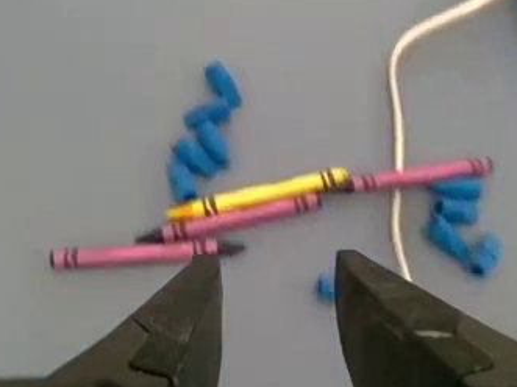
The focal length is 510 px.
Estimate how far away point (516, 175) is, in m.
0.263
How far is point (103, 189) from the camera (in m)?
0.257
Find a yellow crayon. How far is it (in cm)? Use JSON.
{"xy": [328, 180], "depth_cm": 25.3}
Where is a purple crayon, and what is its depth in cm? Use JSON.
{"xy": [178, 230], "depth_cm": 24.4}
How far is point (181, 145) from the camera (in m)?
0.255
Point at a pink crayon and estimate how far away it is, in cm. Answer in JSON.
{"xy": [422, 175], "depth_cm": 25.0}
